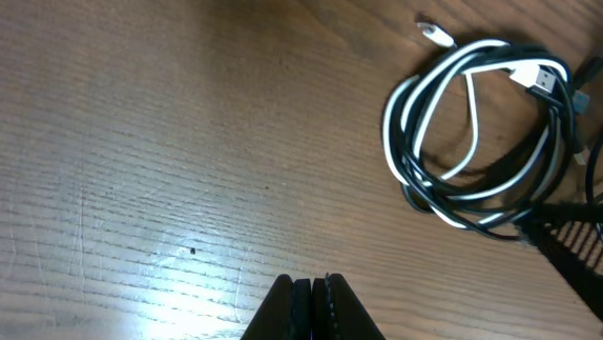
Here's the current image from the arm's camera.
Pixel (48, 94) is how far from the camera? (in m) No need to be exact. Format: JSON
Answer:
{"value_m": 0.16}
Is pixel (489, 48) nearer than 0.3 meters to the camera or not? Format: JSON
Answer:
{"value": true}
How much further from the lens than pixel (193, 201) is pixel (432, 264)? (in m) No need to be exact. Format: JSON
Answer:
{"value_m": 0.06}
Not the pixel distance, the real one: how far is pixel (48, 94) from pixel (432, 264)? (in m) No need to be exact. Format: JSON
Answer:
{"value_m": 0.25}
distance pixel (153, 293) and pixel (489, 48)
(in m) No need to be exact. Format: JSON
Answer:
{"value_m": 0.25}
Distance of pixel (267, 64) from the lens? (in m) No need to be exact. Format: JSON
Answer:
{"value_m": 0.18}
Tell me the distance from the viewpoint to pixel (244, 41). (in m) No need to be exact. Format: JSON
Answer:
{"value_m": 0.18}
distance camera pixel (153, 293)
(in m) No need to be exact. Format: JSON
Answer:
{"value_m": 0.19}
